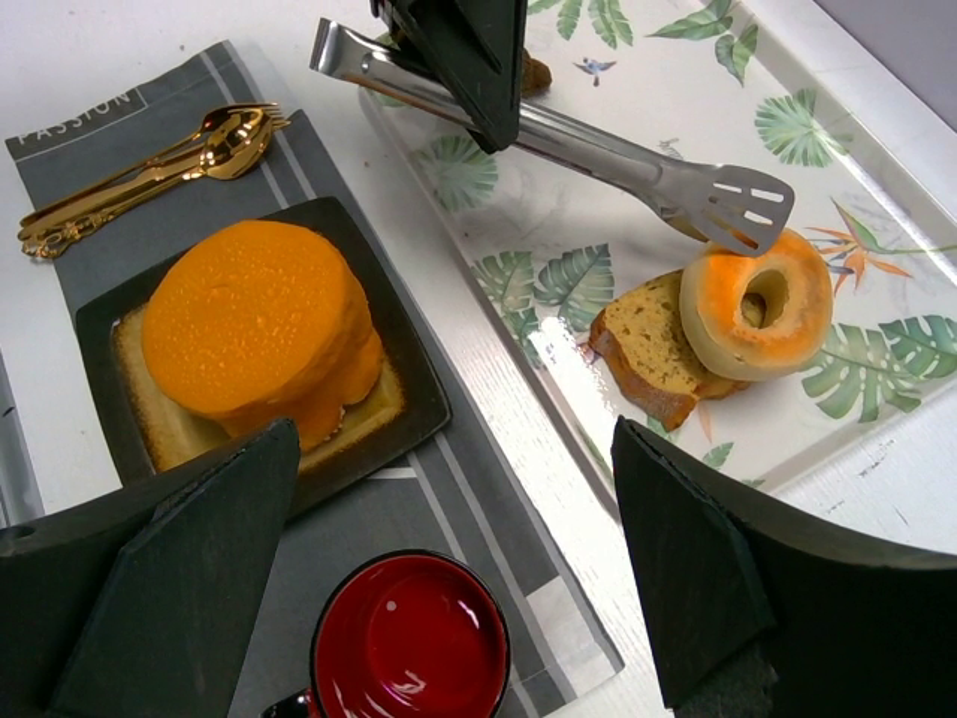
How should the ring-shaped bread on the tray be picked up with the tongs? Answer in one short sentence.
Close the tongs gently around its sides and lift it slowly so it isn't squashed.

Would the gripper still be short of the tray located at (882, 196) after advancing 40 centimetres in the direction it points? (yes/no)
no

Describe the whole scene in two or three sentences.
A table is set with a grey placemat holding gold cutlery, a dark square plate of food and a mug. Beside it is a white tray decorated with leaves and flowers, with baked goods on it. A dark gripper is holding metal tongs over the tray.

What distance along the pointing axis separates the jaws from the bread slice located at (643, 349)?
approx. 15.5 centimetres

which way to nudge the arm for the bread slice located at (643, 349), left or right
right

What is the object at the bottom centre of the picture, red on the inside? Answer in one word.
Mug

